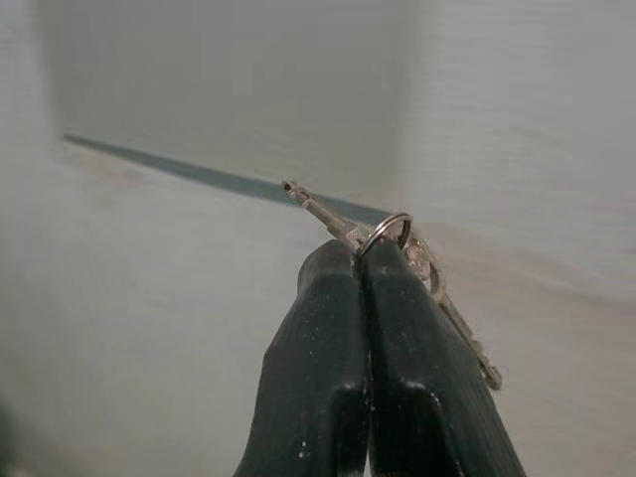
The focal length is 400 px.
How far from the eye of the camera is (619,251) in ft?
0.526

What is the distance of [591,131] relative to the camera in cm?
15.2

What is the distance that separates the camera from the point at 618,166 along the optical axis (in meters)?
0.152

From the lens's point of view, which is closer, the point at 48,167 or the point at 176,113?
the point at 176,113

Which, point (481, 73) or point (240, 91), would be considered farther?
point (240, 91)

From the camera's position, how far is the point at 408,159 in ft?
0.630

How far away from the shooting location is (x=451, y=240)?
19.4 cm

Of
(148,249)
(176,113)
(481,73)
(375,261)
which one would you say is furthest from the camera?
(148,249)

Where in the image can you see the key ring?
[383,232]

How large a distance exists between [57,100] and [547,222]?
0.359 metres

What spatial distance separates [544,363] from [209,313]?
22.8 cm

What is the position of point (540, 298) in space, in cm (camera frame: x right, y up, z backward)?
(10.0, -3.1, -18.2)

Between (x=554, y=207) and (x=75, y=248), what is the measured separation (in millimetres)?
406

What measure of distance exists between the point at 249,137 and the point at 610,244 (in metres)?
0.183

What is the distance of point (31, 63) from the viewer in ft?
1.075

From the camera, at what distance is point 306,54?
0.200m

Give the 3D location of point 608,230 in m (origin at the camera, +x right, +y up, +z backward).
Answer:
(0.115, 0.000, -0.160)

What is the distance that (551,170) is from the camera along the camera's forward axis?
0.536ft
